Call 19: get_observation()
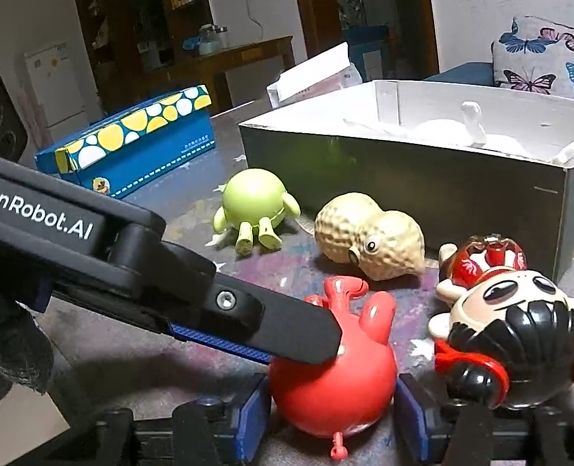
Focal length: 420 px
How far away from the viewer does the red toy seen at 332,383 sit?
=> 13.0 cm.
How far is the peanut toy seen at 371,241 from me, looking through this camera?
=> 22.1 cm.
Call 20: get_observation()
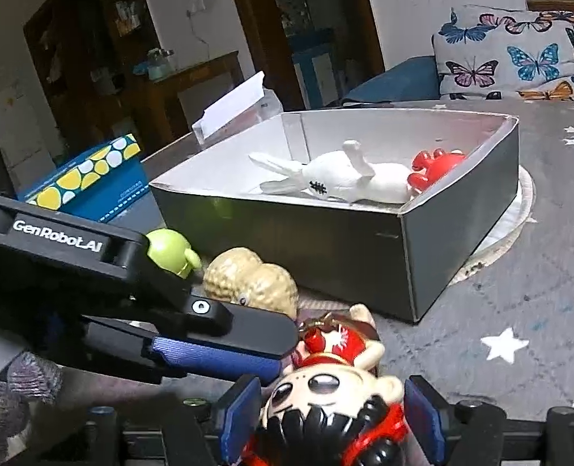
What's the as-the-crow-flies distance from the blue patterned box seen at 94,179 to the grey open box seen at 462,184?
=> 48.7 cm.
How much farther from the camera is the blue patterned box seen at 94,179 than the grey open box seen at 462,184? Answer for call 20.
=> 31.2 cm.
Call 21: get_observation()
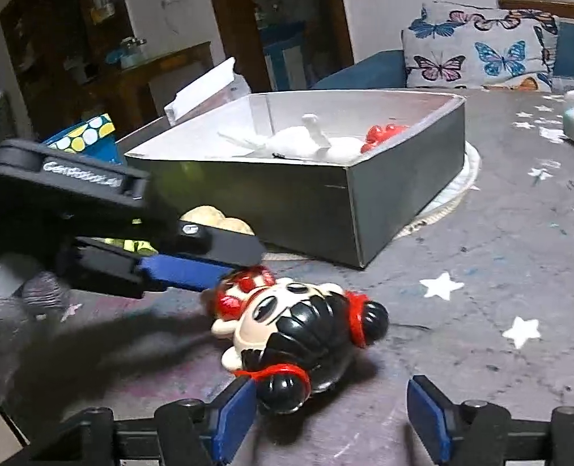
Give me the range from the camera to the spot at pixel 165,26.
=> 263.1 cm.
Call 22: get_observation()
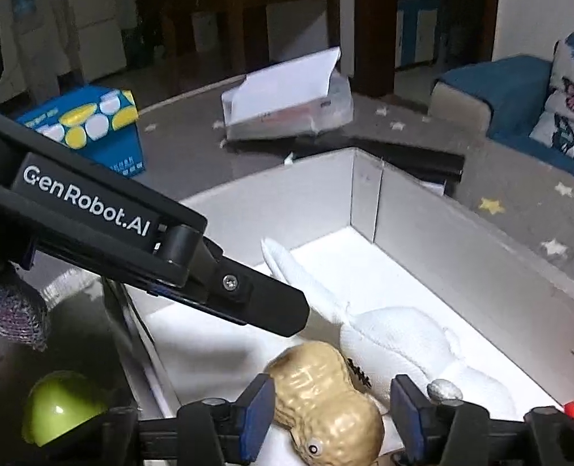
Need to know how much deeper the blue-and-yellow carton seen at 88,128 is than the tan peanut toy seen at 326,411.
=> 21.4 cm.
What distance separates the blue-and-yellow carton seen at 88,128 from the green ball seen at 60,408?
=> 29.8 cm.
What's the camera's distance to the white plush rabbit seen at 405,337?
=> 18.8 cm.
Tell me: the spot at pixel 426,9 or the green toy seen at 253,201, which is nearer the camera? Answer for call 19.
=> The green toy seen at 253,201.
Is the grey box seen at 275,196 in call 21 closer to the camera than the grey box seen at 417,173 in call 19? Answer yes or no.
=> No.
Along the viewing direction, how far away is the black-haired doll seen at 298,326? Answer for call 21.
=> 14.3 cm.
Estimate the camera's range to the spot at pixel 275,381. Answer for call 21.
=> 13.0 cm.
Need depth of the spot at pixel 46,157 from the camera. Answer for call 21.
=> 15.8 cm.
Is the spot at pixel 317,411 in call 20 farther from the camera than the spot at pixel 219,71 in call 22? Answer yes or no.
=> No.
